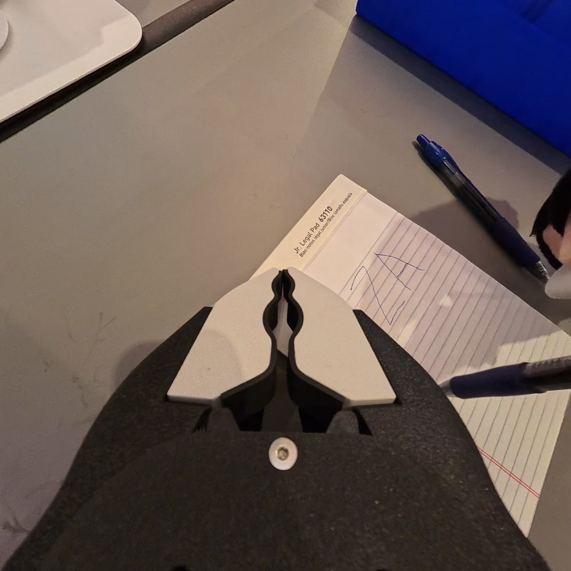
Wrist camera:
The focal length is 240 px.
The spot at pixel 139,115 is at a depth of 6.8 inches.
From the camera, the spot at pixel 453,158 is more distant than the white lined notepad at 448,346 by 1.8 inches.
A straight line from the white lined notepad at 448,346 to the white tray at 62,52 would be 13.3 inches long.
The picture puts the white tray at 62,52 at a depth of 6.8 inches.
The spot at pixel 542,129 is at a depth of 8.4 inches.
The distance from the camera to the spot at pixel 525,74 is 7.6 inches.
